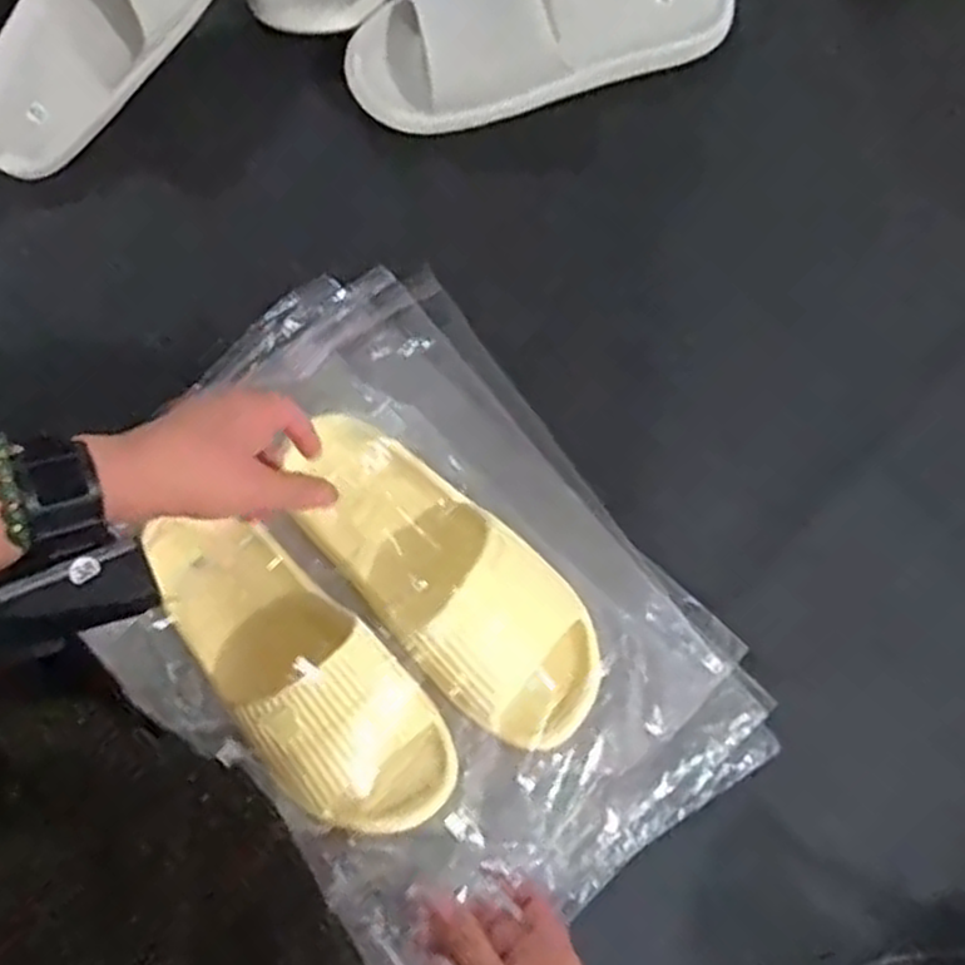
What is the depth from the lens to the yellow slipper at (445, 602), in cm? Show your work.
Edge pixels: (312, 422), (594, 706)
Real size across the view ≈ 24.1 cm
Size in pixels = √((594 - 312)² + (706 - 422)²) = 400 px
Focal length ≈ 940 px
Depth = focal length × real size / size in pixels = 940 × 24.1 / 400 = 56.6 cm
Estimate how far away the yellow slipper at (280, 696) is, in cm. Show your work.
Edge pixels: (180, 518), (418, 826)
Real size across the view ≈ 23.6 cm
Size in pixels = √((418 - 180)² + (826 - 518)²) = 389 px
Depth = focal length × real size / size in pixels = 940 × 23.6 / 389 = 57.0 cm
